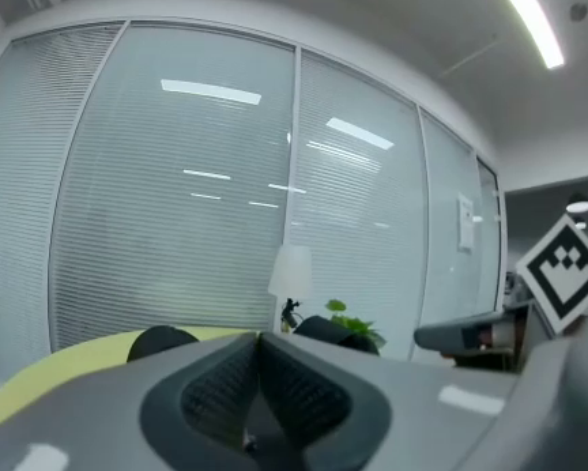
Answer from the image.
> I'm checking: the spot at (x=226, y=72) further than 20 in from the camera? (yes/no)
Yes
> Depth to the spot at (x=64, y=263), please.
The camera is 0.543 m from the spot at (x=64, y=263).
